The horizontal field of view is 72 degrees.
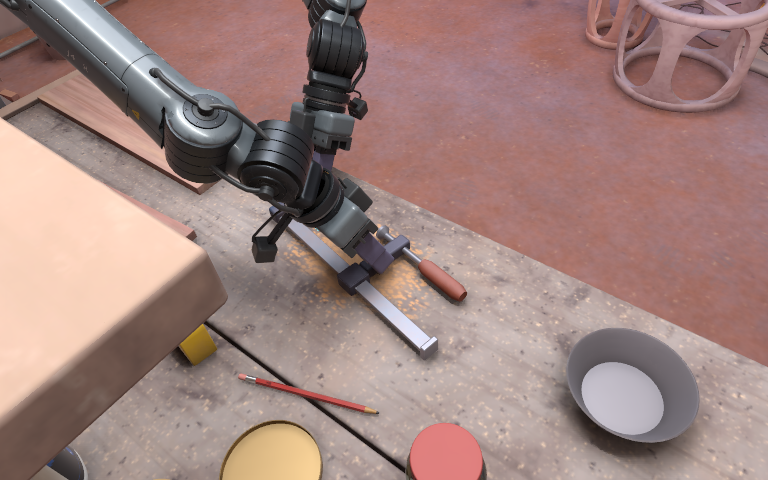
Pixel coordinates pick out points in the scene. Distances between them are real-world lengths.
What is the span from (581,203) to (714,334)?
58.6cm

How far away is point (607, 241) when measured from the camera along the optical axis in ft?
5.65

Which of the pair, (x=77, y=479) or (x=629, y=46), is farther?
(x=629, y=46)

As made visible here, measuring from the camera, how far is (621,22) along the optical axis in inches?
93.77

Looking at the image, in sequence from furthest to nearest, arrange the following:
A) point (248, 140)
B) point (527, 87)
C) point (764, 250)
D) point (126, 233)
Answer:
1. point (527, 87)
2. point (764, 250)
3. point (248, 140)
4. point (126, 233)

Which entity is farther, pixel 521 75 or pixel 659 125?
pixel 521 75

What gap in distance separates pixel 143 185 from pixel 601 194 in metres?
1.52

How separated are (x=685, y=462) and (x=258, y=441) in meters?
0.44

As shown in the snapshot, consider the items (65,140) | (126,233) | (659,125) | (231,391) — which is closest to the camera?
(126,233)

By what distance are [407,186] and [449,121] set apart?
1.412 feet

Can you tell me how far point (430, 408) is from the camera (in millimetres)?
594

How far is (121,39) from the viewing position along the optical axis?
0.52 meters

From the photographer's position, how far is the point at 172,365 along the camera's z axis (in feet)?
2.15

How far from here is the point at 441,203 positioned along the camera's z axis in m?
1.90

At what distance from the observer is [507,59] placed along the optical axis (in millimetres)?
2516

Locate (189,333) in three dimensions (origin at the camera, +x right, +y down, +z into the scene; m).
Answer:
(-0.058, 0.028, 0.158)

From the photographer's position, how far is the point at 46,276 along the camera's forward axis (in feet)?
0.48

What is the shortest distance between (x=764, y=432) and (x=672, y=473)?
0.370 ft

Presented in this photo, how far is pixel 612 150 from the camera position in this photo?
2.02 m

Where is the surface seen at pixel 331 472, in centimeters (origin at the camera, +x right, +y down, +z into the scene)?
(-5.5, 24.2, 55.5)

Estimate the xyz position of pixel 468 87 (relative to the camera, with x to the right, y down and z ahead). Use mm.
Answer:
(378, -682, 2381)

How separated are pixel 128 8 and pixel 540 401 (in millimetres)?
3525
